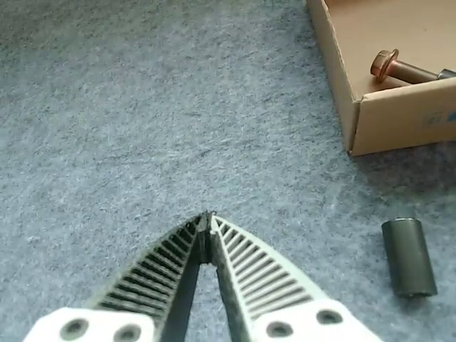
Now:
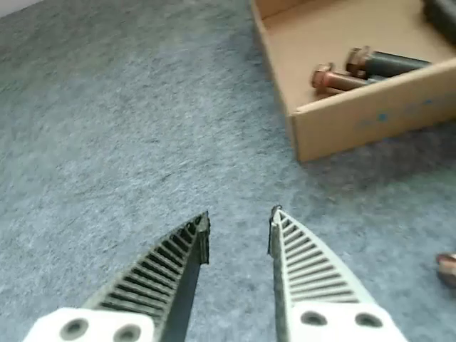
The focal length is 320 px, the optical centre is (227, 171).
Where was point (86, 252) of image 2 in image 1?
[117, 216]
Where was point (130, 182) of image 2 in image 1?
[167, 153]
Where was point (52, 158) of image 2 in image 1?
[88, 120]
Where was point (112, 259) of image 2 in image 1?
[143, 227]
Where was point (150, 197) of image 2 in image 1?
[187, 171]
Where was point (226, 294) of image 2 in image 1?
hidden
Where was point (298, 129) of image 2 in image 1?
[360, 117]
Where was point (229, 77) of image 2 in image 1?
[278, 57]
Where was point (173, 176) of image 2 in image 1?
[213, 152]
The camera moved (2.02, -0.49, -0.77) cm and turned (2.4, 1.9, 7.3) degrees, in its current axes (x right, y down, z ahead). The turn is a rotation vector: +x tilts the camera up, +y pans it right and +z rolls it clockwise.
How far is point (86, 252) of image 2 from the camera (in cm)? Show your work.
In image 1: (117, 216)
Lens distortion: small
Corrected for the turn = (117, 216) rotated by (-2.4, -1.9, -7.3) degrees = (112, 245)
Disparity in x = 112 − 86 = 26 px
Pixels from centre = 112 − 227 = -115 px
Depth = (focal length × move right − pixels from centre × move ahead) ÷ disparity = (320 × 2.02 − (-115) × (-0.77)) ÷ 26 = (646.4 − 88.55) ÷ 26 = 557.85 ÷ 26 = 21.5 cm
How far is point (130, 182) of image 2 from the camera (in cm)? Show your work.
In image 1: (167, 153)
Lens distortion: small
Corrected for the turn = (167, 153) rotated by (-2.4, -1.9, -7.3) degrees = (155, 175)
Disparity in x = 155 − 130 = 25 px
Pixels from centre = 155 − 227 = -72 px
Depth = (focal length × move right − pixels from centre × move ahead) ÷ disparity = (320 × 2.02 − (-72) × (-0.77)) ÷ 25 = (646.4 − 55.44) ÷ 25 = 590.96 ÷ 25 = 23.6 cm
